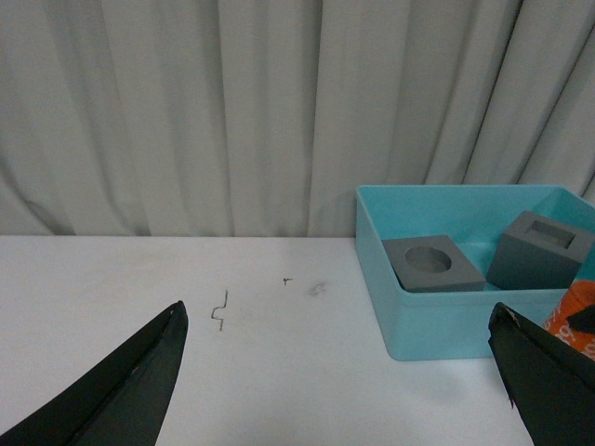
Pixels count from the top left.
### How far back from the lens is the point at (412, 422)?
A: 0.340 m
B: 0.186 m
A

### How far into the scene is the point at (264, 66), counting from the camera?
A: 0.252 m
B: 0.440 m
B

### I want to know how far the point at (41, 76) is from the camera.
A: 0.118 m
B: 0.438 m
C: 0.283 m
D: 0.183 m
B

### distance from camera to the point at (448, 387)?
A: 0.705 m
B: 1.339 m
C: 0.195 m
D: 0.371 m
D

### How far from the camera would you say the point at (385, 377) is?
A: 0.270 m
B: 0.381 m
B

